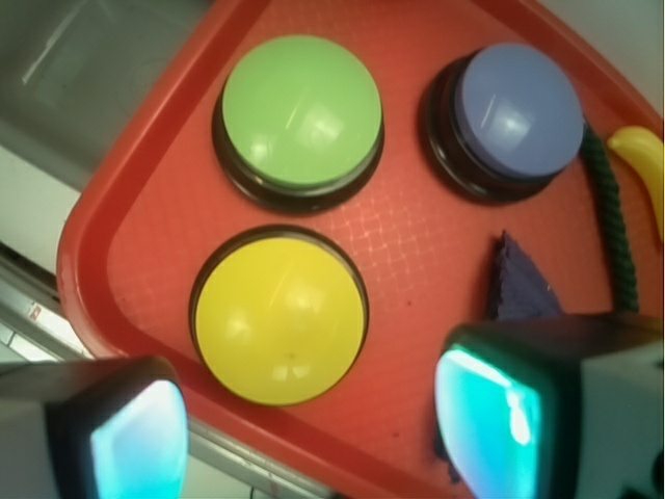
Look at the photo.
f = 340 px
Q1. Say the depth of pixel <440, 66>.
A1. about 19.2 cm

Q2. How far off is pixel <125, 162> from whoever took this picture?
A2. about 15.7 cm

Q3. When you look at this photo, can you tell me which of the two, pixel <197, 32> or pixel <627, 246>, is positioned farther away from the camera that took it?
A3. pixel <627, 246>

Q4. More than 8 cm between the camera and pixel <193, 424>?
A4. yes

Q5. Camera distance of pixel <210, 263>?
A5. about 15.5 cm

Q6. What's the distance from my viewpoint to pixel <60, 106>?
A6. about 17.4 cm

